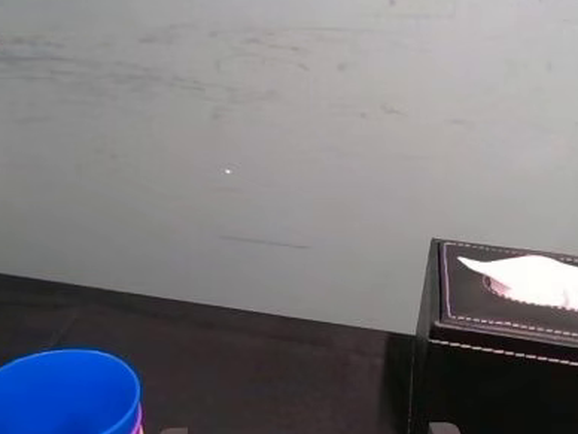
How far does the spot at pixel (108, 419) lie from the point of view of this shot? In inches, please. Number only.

9.5

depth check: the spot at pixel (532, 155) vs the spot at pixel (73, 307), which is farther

spot at pixel (532, 155)

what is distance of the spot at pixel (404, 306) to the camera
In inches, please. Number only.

29.4

